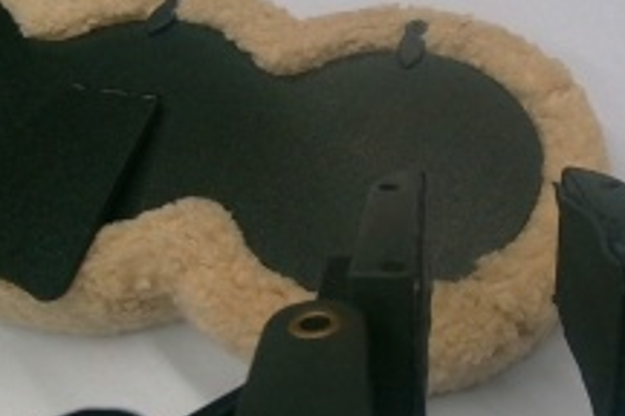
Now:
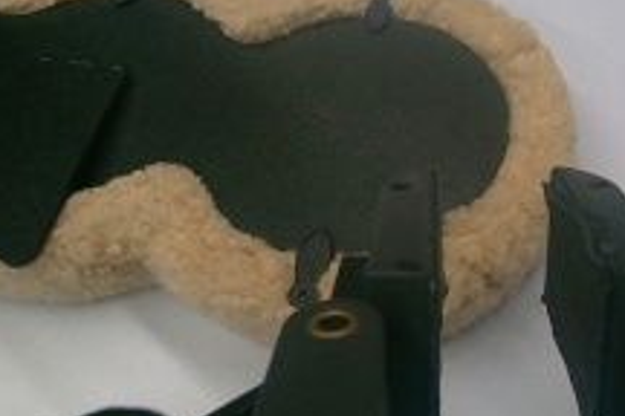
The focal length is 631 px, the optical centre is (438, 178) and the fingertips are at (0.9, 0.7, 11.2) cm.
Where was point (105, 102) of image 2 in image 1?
[137, 132]
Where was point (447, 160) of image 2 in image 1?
[479, 202]
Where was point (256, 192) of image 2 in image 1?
[286, 229]
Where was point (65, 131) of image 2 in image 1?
[97, 161]
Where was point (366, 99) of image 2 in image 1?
[398, 136]
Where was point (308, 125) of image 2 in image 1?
[339, 162]
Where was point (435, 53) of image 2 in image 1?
[468, 90]
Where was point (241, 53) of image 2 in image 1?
[273, 85]
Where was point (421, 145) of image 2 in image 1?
[453, 186]
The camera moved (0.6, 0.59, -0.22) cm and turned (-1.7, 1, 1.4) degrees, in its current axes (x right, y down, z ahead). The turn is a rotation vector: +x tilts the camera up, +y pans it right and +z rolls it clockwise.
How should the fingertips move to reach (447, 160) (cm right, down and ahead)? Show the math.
Same point in image 1: (479, 202)
Lens distortion: small
Without the rotation = (479, 202) rotated by (1.7, -1, -1.4) degrees = (468, 182)
Parallax in y = 182 - 160 = 22 px
Pixels from centre = 182 - 178 = 4 px
Depth = (focal length · move down - pixels from centre · move ahead) / parallax = (631 · 0.59 - 4 · (-0.22)) / 22 = (372.29 - (-0.88)) / 22 = 373.17 / 22 = 17.0 cm
Right of the camera = (x - centre x) · depth / focal length = (447 - 438) · 17.0 / 631 = 0.2 cm
Down from the camera = (y - centre y) · depth / focal length = (160 - 178) · 17.0 / 631 = -0.5 cm
From the fingertips = (right, down, depth) - fingertips = (0.2, -0.5, 17.0) - (0.9, 0.7, 11.2) = (-0.7, -1.2, 5.8) cm
Between the fingers? no
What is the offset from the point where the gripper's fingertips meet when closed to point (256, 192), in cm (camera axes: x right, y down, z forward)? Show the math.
Same point in image 1: (286, 229)
Lens distortion: small, but the shift is too small to rely on once the turn is undone
Depth by eye ≈ 16.7 cm
Right of the camera = (x - centre x) · depth / focal length = (256 - 438) · 16.7 / 631 = -4.8 cm
Down from the camera = (y - centre y) · depth / focal length = (192 - 178) · 16.7 / 631 = 0.4 cm
From the fingertips = (right, down, depth) - fingertips = (-4.8, 0.4, 16.7) - (0.9, 0.7, 11.2) = (-5.7, -0.3, 5.5) cm
Between the fingers? no
